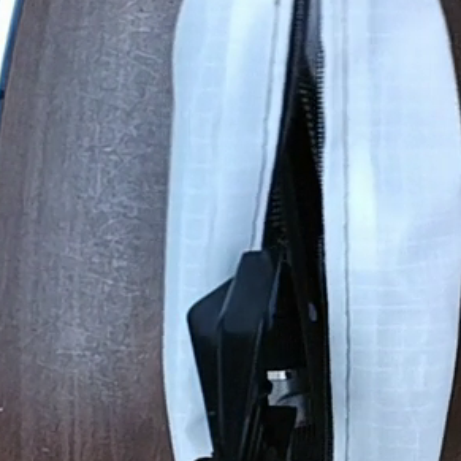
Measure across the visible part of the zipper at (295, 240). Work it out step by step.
Real size ≈ 1.3 cm
Endpoints: (263, 241), (322, 240)
Apparent size = √((322 − 263)² + (241 − 240)²) = 59 px
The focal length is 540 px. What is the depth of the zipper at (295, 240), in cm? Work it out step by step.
Depth = focal length × real size / apparent size = 540 × 1.3 / 59 = 11.9 cm
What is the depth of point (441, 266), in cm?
11.8
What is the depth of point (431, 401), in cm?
11.8
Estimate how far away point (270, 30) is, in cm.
10.7
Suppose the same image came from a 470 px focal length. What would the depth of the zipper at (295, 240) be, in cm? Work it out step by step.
Depth = focal length × real size / apparent size = 470 × 1.3 / 59 = 10.4 cm
